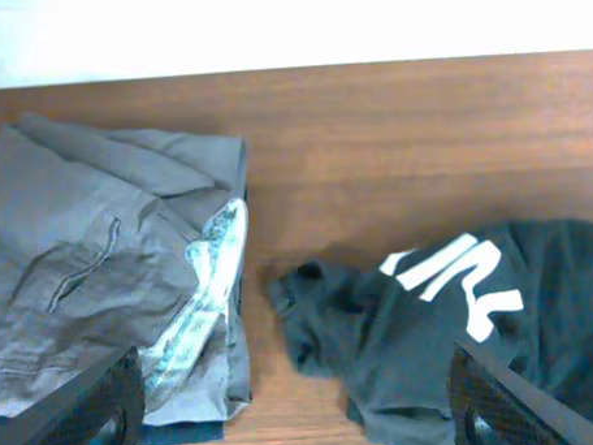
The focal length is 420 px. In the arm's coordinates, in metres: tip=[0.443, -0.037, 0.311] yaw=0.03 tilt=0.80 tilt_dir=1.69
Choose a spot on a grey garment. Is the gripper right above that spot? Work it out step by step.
Grey garment: at (70, 283)
Going straight down, the gripper lands at: (326, 365)
Offset right in the image ≈ -0.222 m
Offset up in the image ≈ 0.066 m
Image right, in the arm's axes = (cos(yaw), sin(yaw)) = (cos(0.03), sin(0.03)) = (1.000, 0.030)
Image up, in the arm's axes = (-sin(yaw), cos(yaw)) = (-0.030, 1.000)
Move = offset right × image right + offset up × image up = -0.222 × (1.000, 0.030) + 0.066 × (-0.030, 1.000) = (-0.224, 0.059) m
Target = tip + move = (0.443, -0.037) + (-0.224, 0.059) = (0.219, 0.022) m
Length of the move = √((-0.224)² + 0.059²) = 0.232 m
Lined up (within 0.02 m)? 0.232 ≥ 0.02, so no
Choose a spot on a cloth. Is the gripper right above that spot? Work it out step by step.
Cloth: at (576, 296)
Going straight down, the gripper lands at: (326, 365)
Offset right in the image ≈ 0.211 m
Offset up in the image ≈ 0.056 m
Image right, in the arm's axes = (cos(yaw), sin(yaw)) = (cos(0.03), sin(0.03)) = (1.000, 0.030)
Image up, in the arm's axes = (-sin(yaw), cos(yaw)) = (-0.030, 1.000)
Move = offset right × image right + offset up × image up = 0.211 × (1.000, 0.030) + 0.056 × (-0.030, 1.000) = (0.209, 0.062) m
Target = tip + move = (0.443, -0.037) + (0.209, 0.062) = (0.652, 0.025) m
Length of the move = √(0.209² + 0.062²) = 0.218 m
Lined up (within 0.02 m)? 0.218 ≥ 0.02, so no
